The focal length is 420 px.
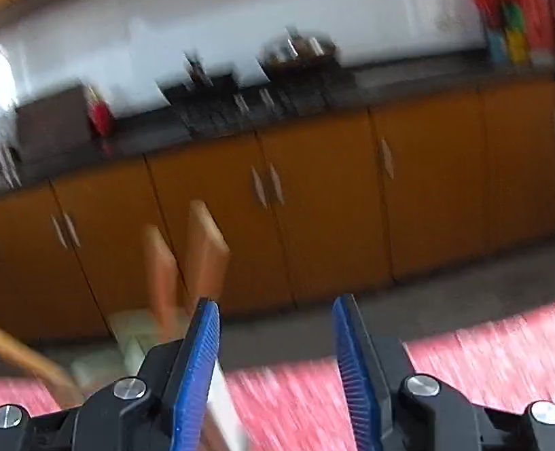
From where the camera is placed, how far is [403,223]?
1496 millimetres

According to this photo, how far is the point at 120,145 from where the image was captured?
150.8cm

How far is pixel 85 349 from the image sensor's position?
162.8 cm

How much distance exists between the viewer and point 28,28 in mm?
1674

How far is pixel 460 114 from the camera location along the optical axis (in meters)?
1.35

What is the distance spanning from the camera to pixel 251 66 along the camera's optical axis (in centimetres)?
180.5

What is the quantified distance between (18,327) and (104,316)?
18.98 inches

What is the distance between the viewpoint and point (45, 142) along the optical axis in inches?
71.14

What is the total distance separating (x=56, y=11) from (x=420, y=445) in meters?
2.22

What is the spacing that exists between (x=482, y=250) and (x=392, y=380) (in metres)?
1.68

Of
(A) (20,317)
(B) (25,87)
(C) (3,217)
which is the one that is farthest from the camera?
(B) (25,87)

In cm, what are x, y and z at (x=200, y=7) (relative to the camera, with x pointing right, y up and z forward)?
(-34.9, 98.5, 169.6)

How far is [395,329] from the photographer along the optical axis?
1.42 meters

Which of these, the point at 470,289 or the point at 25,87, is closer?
the point at 470,289

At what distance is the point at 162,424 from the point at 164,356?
0.02 meters

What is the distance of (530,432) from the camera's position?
2.58 inches

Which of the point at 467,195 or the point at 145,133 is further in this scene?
the point at 145,133

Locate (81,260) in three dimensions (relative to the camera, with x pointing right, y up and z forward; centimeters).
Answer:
(-75.0, -14.1, 148.8)

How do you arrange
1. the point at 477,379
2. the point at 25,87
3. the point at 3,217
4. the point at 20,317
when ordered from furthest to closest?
the point at 25,87, the point at 20,317, the point at 3,217, the point at 477,379

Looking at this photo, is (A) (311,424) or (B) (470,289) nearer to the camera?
(A) (311,424)

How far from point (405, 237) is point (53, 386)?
55.38 inches

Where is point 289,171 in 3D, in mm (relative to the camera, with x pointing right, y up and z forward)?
(41, 181, 1402)

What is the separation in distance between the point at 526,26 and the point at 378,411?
6.494 ft
